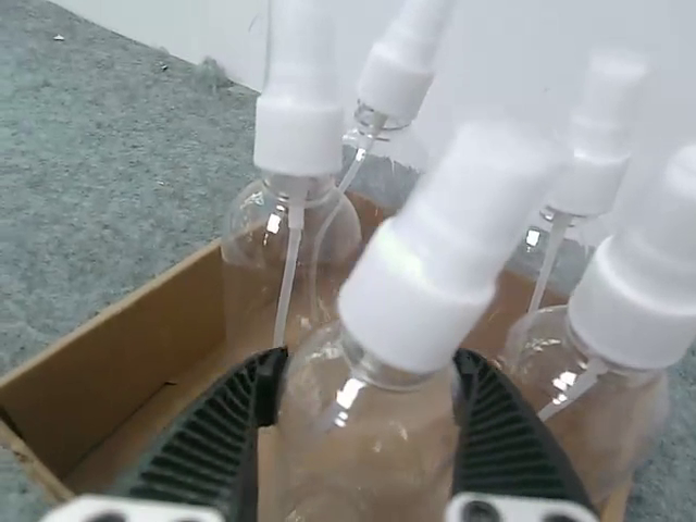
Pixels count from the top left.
What's the depth to point (x=221, y=187)?
(1) 14 inches
(2) 27 inches
(3) 10 inches
(4) 19 inches
(1)
how far away is point (x=120, y=399) from point (x=106, y=506)
(1) 2 inches
(2) 4 inches
(3) 6 inches
(4) 3 inches
(3)
is point (x=106, y=506) nearer to camera compared to point (x=595, y=40)
(1) No
(2) Yes
(2)
Estimate the camera's range to point (x=120, y=399).
(1) 4 inches
(2) 5 inches
(3) 8 inches
(4) 2 inches
(3)
Between point (x=595, y=40) and point (x=221, y=187), how far is it?
(1) 5 inches
(2) 10 inches
(2)
Is point (x=470, y=382) nearer the camera than point (x=293, y=156), or is it the reverse?
(1) point (x=293, y=156)
(2) point (x=470, y=382)
(2)
Between point (x=117, y=422) and point (x=470, y=382), how far is it?
(1) 6 inches
(2) 13 inches
(3) 4 inches
(4) 9 inches
(1)
Camera distance of point (x=117, y=422)?
(1) 5 inches
(2) 8 inches
(2)
